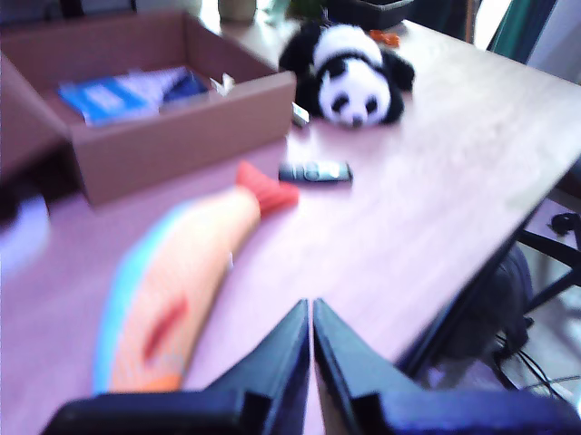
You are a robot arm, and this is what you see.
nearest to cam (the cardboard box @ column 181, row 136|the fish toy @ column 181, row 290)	the fish toy
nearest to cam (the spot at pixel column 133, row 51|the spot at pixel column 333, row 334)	the spot at pixel column 333, row 334
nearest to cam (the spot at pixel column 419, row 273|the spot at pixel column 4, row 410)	the spot at pixel column 4, row 410
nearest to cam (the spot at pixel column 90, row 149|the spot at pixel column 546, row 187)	the spot at pixel column 90, row 149
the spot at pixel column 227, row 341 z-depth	10 inches
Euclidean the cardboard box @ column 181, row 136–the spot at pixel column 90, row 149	3 inches
